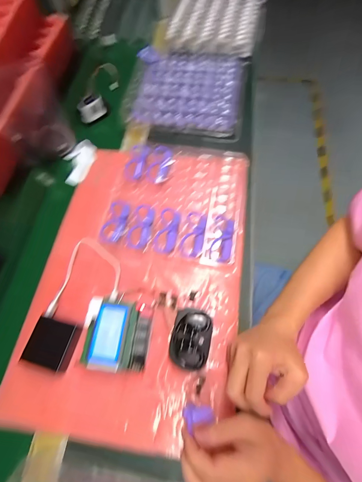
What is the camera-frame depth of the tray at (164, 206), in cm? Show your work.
Edge pixels: (115, 186), (244, 213)
Real span across the view ≈ 25.2 cm
Span in pixels = √((244 - 115)² + (213 - 186)²) = 132 px
Focal length ≈ 250 px
Depth = focal length × real span / span in pixels = 250 × 25.2 / 132 = 47.7 cm
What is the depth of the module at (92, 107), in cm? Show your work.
Edge pixels: (81, 119), (106, 104)
Real span across the view ≈ 7.3 cm
Span in pixels = √((106 - 81)² + (119 - 104)²) = 29 px
Depth = focal length × real span / span in pixels = 250 × 7.3 / 29 = 62.9 cm
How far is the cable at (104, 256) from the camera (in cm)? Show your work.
Edge pixels: (88, 237), (52, 317)
Real span across the view ≈ 14.9 cm
Span in pixels = √((88 - 52)² + (317 - 237)²) = 88 px
Depth = focal length × real span / span in pixels = 250 × 14.9 / 88 = 42.3 cm
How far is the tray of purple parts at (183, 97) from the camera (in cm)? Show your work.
Edge pixels: (129, 83), (241, 99)
Real span across the view ≈ 26.7 cm
Span in pixels = √((241 - 129)² + (99 - 83)²) = 113 px
Depth = focal length × real span / span in pixels = 250 × 26.7 / 113 = 59.1 cm
